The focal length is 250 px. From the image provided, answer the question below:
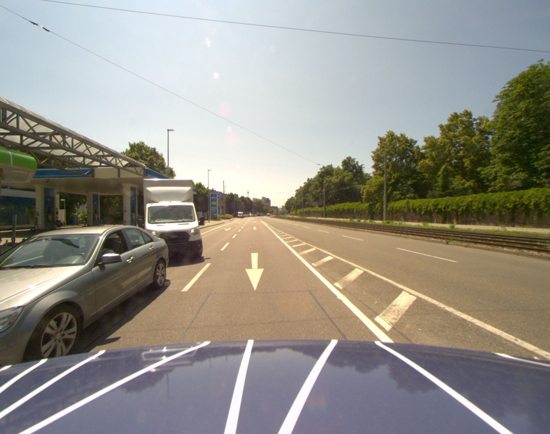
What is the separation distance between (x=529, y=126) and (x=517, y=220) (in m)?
7.96

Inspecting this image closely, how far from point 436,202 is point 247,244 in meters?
26.1

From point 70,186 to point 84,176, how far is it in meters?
8.82

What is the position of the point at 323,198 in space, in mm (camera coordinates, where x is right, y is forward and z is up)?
(14906, 80622, 5686)

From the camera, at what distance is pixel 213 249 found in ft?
39.5

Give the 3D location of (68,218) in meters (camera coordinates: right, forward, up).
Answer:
(-36.00, 39.58, -0.33)

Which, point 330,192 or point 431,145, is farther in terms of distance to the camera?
point 330,192

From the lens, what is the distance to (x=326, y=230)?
2308cm

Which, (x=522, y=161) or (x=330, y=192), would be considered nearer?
(x=522, y=161)

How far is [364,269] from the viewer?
24.1ft

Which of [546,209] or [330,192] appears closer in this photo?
[546,209]

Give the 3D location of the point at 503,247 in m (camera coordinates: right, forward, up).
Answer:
(9.65, 11.63, -1.31)

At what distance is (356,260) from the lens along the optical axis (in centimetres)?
880

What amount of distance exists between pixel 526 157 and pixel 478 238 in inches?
520

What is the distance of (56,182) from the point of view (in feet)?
67.4

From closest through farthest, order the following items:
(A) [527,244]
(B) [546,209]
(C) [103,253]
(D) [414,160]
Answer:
(C) [103,253] → (A) [527,244] → (B) [546,209] → (D) [414,160]

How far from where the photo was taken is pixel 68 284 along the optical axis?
273cm

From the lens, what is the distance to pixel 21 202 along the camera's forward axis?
85.0 ft

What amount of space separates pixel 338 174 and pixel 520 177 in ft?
159

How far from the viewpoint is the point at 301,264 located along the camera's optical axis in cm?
806

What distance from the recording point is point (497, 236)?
1683 centimetres

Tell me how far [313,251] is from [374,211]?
1468 inches

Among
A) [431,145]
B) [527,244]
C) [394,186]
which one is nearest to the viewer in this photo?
[527,244]
